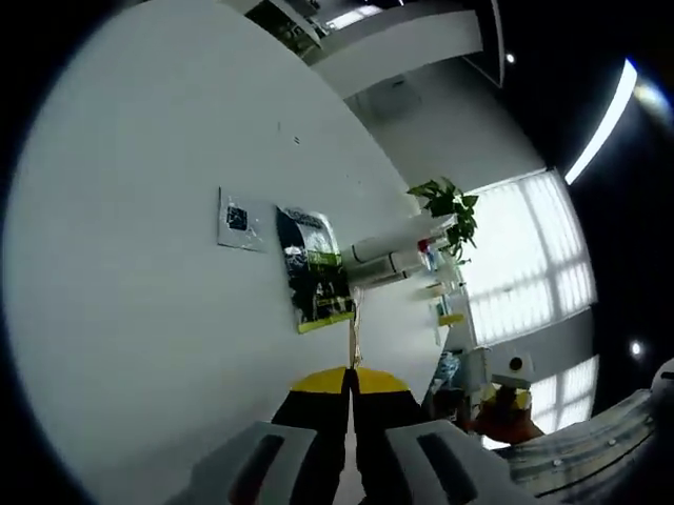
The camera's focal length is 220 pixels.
Depth of the surface at (x=237, y=354) from the viewer? A rough figure will do. Reply in plain English. The z-distance from the camera to the surface at (x=237, y=354) is 156 millimetres.
Depth of the dark poster seen at (x=313, y=269) from the viewer? A rough figure will do. Reply in plain English. The z-distance from the camera to the dark poster seen at (x=313, y=269) is 273 millimetres.
Depth of the surface at (x=490, y=323) from the viewer? A rough figure will do. Reply in plain English. The z-distance from the camera to the surface at (x=490, y=323) is 2006 millimetres.
Depth of the surface at (x=342, y=268) from the viewer? A rough figure will do. Reply in plain English. The z-distance from the camera to the surface at (x=342, y=268) is 326 millimetres.
Depth of the surface at (x=335, y=173) from the viewer? A rough figure will do. Reply in plain English. The z-distance from the camera to the surface at (x=335, y=173) is 442 millimetres.
Depth of the surface at (x=258, y=225) from the viewer? A rough figure will do. Reply in plain English. The z-distance from the camera to the surface at (x=258, y=225) is 221 millimetres.
What's the z-distance of the surface at (x=516, y=381) from the camera? A rough figure will do. Reply in plain English. The camera sees the surface at (x=516, y=381) at a depth of 237 millimetres.
distance from camera to the surface at (x=178, y=228)? A rough figure will do. Reply in plain English. In camera coordinates, the surface at (x=178, y=228) has a depth of 139 millimetres.
